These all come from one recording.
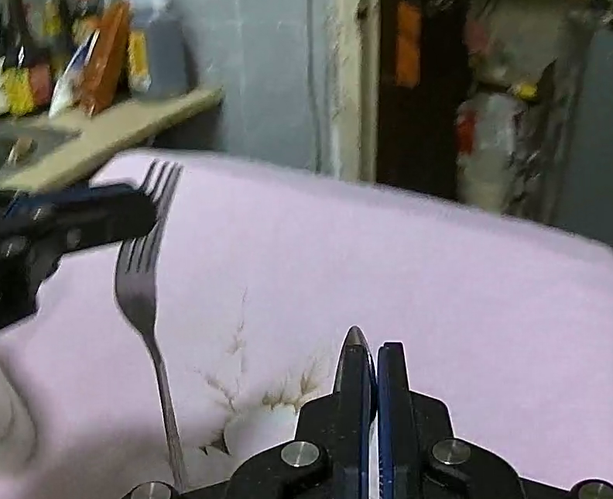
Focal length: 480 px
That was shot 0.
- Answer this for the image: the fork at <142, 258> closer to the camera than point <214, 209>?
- yes
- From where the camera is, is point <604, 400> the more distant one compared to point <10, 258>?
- yes
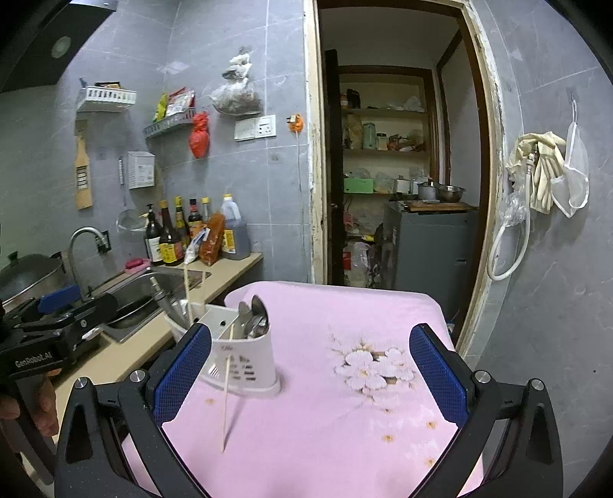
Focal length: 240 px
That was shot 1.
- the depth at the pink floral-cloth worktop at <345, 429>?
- 26.0 cm
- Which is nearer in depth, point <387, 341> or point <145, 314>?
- point <387, 341>
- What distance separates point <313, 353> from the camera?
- 42.4 cm
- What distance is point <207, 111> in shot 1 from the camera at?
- 79.9 cm
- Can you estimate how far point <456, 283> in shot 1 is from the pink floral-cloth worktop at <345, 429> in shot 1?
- 123.4 cm
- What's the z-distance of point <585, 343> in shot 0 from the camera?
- 26.8 cm
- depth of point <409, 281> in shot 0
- 33.6 cm
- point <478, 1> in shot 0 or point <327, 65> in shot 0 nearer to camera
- point <327, 65> in shot 0
